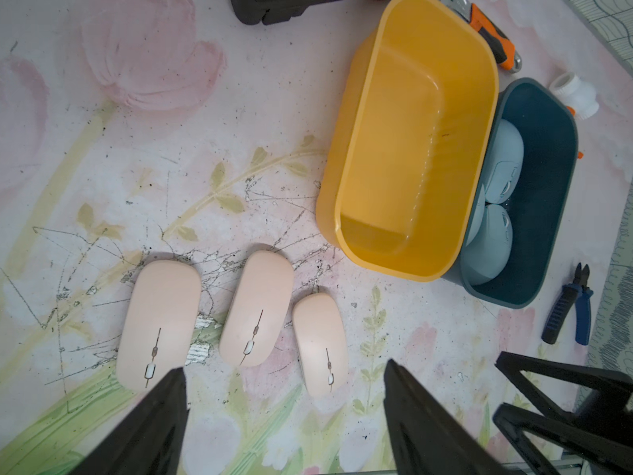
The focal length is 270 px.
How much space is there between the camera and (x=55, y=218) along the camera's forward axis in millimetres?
194

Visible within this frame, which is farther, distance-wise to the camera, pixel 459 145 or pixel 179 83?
pixel 459 145

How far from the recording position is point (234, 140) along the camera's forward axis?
9.89 inches

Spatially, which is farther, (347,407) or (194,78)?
(347,407)

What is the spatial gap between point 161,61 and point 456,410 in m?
0.567

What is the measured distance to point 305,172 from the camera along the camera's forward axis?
288 mm

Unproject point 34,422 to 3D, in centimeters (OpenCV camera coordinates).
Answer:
(-23.6, 14.5, 20.1)

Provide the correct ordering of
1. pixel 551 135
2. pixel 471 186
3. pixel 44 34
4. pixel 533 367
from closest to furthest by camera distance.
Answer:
pixel 44 34 < pixel 533 367 < pixel 471 186 < pixel 551 135

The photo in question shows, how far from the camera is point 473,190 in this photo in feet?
1.007

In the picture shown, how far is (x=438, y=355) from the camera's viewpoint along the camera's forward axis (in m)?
0.411

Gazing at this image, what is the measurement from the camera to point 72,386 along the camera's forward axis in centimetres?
21.1

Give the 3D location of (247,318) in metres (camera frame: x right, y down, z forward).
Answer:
(-0.067, 0.072, 0.251)

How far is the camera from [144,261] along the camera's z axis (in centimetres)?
22.6

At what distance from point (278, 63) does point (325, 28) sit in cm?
6.7

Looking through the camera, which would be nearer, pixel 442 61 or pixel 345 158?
pixel 345 158

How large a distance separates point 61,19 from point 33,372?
265mm

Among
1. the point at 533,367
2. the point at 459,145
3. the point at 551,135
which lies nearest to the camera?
the point at 533,367

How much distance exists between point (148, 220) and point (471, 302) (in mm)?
445

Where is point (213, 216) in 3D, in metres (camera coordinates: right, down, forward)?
(-0.100, -0.019, 0.250)

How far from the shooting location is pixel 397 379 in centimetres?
9.3

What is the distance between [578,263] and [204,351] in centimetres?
65.5

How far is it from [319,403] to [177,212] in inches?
10.35

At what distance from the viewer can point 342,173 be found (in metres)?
0.234
